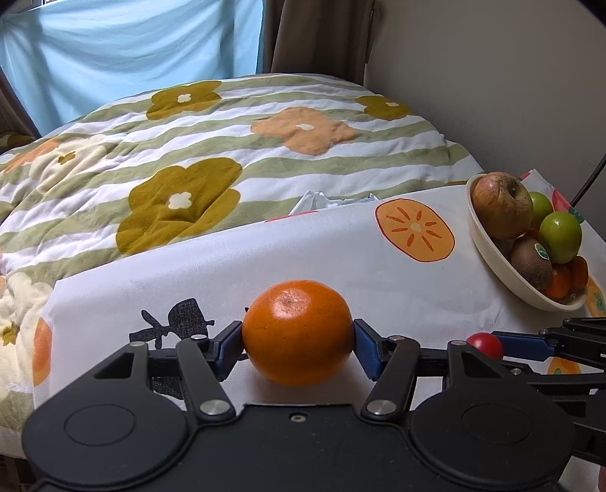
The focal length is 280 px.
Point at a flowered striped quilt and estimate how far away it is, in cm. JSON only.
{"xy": [189, 151], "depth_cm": 61.8}
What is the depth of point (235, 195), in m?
0.519
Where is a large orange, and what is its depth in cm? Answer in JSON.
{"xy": [297, 331], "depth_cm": 12.3}
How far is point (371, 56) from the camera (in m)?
1.125
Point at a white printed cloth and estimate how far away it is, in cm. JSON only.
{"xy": [341, 257], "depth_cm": 23.1}
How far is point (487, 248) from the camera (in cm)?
22.1
